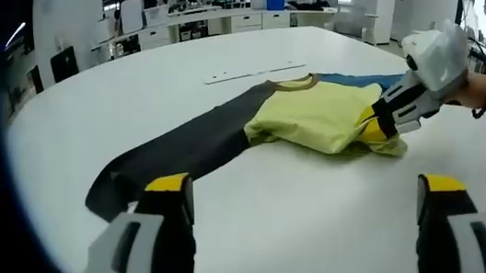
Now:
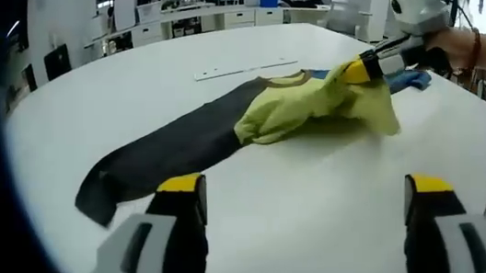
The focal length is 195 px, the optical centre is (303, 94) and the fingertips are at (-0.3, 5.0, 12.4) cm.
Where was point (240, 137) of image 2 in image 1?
[249, 140]
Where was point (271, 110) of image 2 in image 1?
[280, 114]
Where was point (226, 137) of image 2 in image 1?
[235, 139]
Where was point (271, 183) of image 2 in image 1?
[279, 185]
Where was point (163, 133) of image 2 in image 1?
[175, 134]
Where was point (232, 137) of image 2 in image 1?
[240, 139]
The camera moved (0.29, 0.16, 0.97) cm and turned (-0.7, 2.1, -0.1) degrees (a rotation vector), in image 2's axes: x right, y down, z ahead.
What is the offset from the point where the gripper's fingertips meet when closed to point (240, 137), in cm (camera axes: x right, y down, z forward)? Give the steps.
Match in image 1: (249, 140)
Lens distortion: small
Without the rotation = (249, 140) rotated by (0.7, -2.1, 0.1) degrees = (241, 138)
Disparity in x = 241 − 240 = 1 px, too small to triangulate
Estimated depth ≈ 26.3 cm
Right of the camera ≈ -9.0 cm
Down from the camera ≈ 6.1 cm
Offset = (right, down, depth) − fingertips = (-9.0, 6.1, 26.3) − (-0.3, 5.0, 12.4) = (-8.7, 1.1, 13.9) cm
Between the fingers? no
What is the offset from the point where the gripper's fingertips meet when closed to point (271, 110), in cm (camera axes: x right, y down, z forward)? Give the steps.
Match in image 1: (280, 114)
Lens distortion: small
Without the rotation = (280, 114) rotated by (0.7, -2.1, 0.1) degrees = (273, 112)
Disparity in x = 273 − 271 = 2 px, too small to triangulate
Estimated depth ≈ 27.6 cm
Right of the camera = (x − centre x) × depth / focal length = (271 − 303) × 27.6 / 195 = -4.5 cm
Down from the camera = (y − centre y) × depth / focal length = (110 − 94) × 27.6 / 195 = 2.3 cm
Offset = (right, down, depth) − fingertips = (-4.5, 2.3, 27.6) − (-0.3, 5.0, 12.4) = (-4.2, -2.7, 15.2) cm
Between the fingers? no
